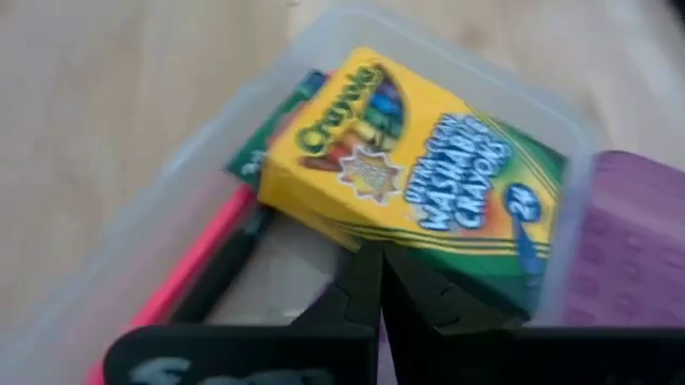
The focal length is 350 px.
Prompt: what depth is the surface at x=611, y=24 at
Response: 0.253 meters

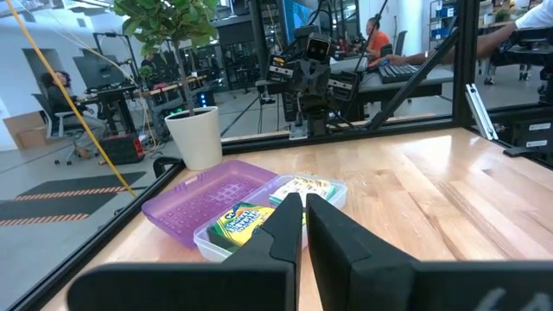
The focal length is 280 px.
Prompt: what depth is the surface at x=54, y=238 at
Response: 2.252 meters

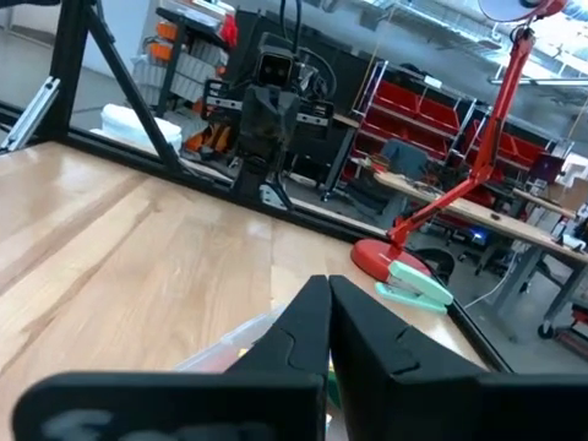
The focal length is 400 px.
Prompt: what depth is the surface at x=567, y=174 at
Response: 3.938 meters

